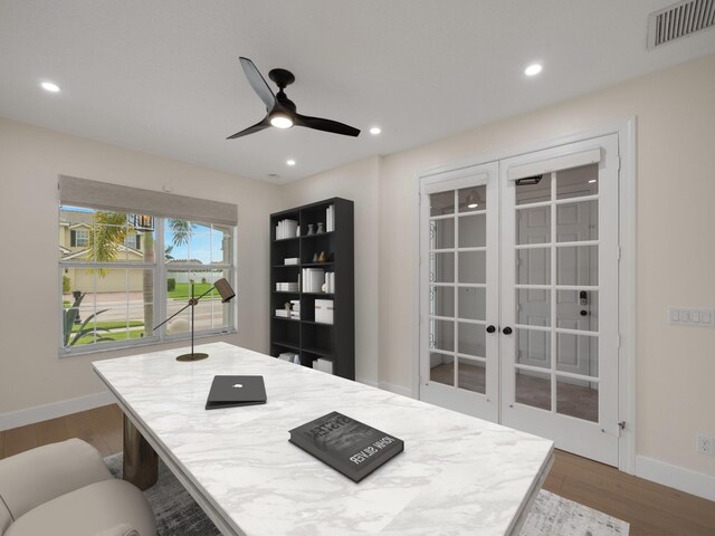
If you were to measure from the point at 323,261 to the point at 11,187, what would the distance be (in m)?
2.89

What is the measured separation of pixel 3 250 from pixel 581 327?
4.84 m

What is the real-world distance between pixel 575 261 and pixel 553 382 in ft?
3.11

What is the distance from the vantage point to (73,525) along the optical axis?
1.08 m

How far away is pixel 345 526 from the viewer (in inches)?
27.6

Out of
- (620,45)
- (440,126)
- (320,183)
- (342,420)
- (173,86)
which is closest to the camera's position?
(342,420)

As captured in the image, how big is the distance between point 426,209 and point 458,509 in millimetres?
2890

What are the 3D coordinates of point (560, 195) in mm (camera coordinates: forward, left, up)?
(2600, -1582, 562)

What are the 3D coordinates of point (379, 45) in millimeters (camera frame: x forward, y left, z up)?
(1978, -129, 1323)

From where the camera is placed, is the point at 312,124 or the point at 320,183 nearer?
the point at 312,124

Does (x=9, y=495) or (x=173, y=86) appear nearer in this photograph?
(x=9, y=495)

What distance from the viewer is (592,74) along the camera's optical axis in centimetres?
223

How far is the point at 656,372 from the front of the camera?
217 centimetres

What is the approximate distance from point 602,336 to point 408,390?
1831 millimetres

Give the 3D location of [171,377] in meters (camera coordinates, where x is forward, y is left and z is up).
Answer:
(1.74, 0.97, -0.57)

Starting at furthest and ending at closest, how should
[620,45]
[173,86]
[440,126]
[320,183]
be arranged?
[320,183]
[440,126]
[173,86]
[620,45]

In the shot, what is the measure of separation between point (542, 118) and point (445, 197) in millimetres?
998

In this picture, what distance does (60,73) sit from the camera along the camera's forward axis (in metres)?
2.22

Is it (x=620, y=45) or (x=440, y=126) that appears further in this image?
(x=440, y=126)

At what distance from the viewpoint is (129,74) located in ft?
7.34

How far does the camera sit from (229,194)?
173 inches

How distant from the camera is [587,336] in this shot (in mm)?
2527

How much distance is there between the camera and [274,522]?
28.3 inches
